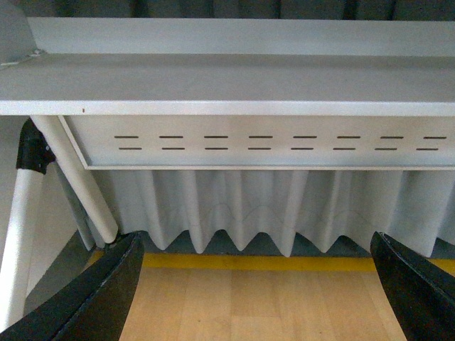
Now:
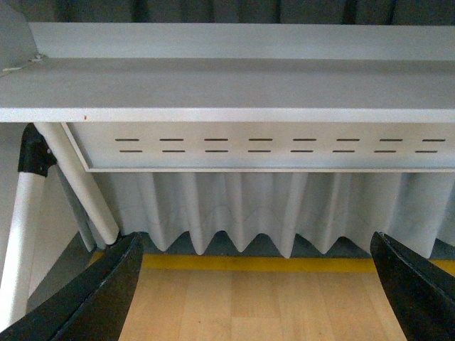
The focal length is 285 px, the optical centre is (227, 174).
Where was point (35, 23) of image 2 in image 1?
[33, 17]
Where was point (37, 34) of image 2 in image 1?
[35, 29]
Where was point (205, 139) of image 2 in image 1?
[204, 136]
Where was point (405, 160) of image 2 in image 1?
[406, 158]
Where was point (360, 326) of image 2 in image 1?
[361, 325]
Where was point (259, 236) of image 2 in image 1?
[259, 235]
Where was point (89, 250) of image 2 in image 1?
[89, 249]
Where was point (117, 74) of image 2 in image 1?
[116, 69]
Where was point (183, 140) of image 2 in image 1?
[182, 137]
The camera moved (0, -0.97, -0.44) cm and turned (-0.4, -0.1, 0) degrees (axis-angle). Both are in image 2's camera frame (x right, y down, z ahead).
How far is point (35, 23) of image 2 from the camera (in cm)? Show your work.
In image 1: (33, 17)
Lens distortion: small
With the camera's turn undone = (33, 17) rotated by (0.4, 0.1, 0) degrees = (33, 15)
Shift in y = 15 - 23 = -8 px, too small to triangulate
Estimated depth ~ 48.3 cm
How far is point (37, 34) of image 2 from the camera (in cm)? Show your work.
In image 1: (35, 29)
Lens distortion: small
With the camera's turn undone = (35, 29) rotated by (0.4, 0.1, 0) degrees = (35, 27)
Shift in y = 27 - 34 = -7 px, too small to triangulate
Estimated depth ~ 49.3 cm
